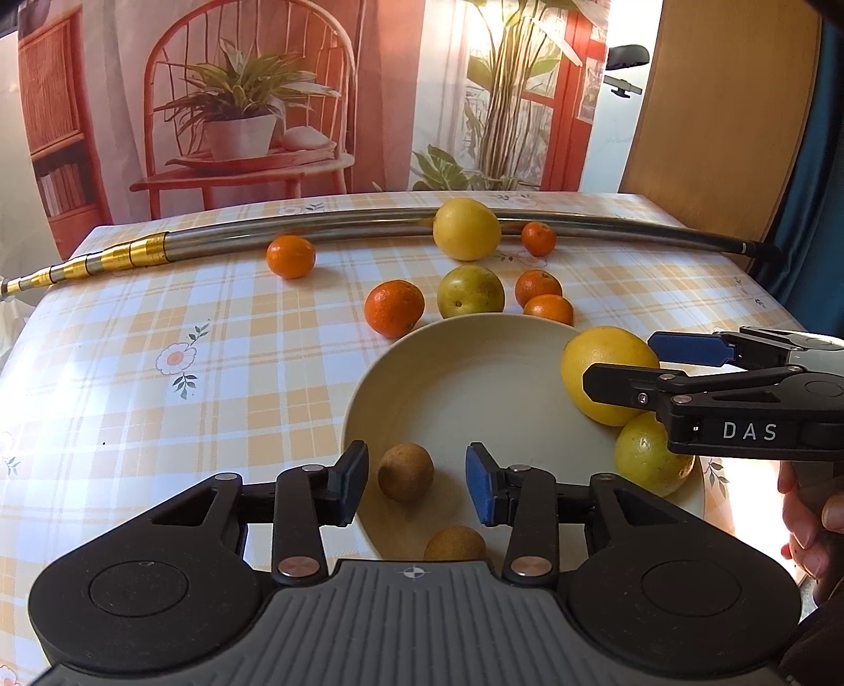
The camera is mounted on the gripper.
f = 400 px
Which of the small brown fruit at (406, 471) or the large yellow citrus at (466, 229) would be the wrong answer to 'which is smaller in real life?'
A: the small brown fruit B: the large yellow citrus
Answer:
B
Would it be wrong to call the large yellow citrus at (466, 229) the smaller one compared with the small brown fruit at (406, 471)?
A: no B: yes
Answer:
B
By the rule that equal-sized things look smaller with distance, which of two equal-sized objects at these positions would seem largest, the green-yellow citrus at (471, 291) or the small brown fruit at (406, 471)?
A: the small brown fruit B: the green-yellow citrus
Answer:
A
